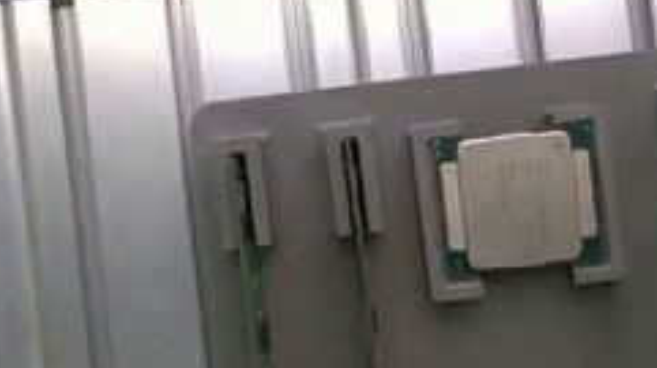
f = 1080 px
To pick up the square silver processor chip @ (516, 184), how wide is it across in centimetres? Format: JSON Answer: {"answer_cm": 4.4}
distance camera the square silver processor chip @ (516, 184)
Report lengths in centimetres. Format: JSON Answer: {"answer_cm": 35.2}
